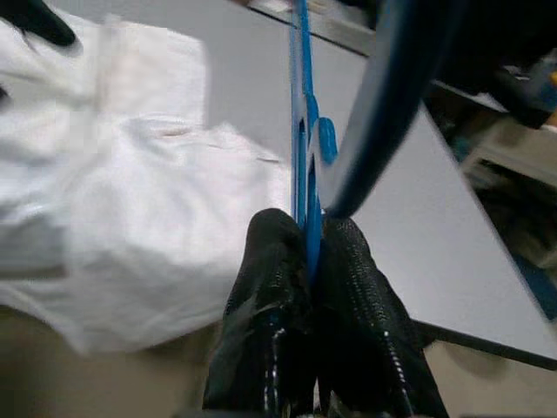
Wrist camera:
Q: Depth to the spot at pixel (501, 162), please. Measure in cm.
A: 95.0 cm.
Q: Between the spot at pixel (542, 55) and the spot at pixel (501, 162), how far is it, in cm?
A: 27.9 cm.
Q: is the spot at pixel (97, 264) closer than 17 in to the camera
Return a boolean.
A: True
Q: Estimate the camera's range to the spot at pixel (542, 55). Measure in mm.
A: 893 mm.
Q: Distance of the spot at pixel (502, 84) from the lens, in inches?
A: 35.0 in.
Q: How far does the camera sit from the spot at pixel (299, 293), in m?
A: 0.062 m.
